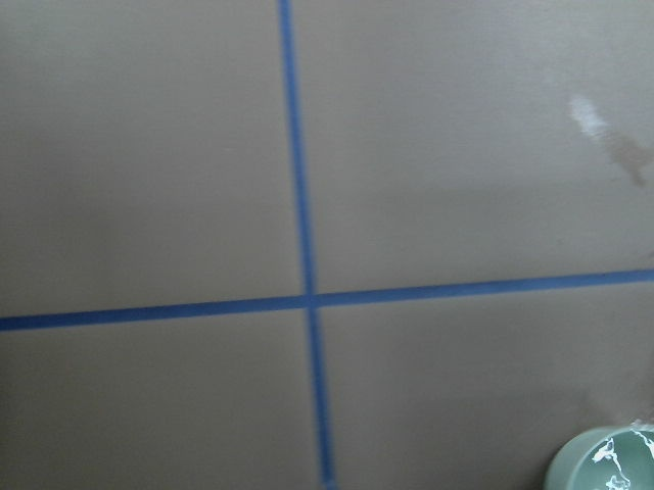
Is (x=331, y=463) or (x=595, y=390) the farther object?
(x=595, y=390)

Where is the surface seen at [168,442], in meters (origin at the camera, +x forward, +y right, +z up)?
(0.328, -0.110, -0.135)

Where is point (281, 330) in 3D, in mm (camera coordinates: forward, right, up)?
(346, -33, -60)

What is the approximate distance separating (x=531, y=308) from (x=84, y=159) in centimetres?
35.2

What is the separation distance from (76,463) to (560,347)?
35.7 centimetres

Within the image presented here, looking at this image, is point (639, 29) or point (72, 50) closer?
point (72, 50)

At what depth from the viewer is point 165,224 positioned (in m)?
0.347

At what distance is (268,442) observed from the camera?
33.4 centimetres

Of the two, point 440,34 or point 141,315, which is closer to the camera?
point 141,315

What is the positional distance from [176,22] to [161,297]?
0.210 metres

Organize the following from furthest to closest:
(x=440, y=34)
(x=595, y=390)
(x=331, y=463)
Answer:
1. (x=440, y=34)
2. (x=595, y=390)
3. (x=331, y=463)

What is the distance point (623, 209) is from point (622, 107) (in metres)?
0.086

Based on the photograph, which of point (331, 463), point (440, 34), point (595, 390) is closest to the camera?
point (331, 463)

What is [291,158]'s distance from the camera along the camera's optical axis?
361 millimetres

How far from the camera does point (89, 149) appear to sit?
348mm

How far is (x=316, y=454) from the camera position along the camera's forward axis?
33.6cm

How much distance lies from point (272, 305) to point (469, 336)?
149mm

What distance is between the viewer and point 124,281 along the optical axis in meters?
0.340

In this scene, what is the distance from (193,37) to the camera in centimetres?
36.5

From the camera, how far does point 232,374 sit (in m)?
0.339

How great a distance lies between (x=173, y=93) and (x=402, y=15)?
0.628ft

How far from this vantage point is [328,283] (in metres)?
0.353

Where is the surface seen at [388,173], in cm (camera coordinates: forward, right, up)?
(36.7, 4.7, 5.8)
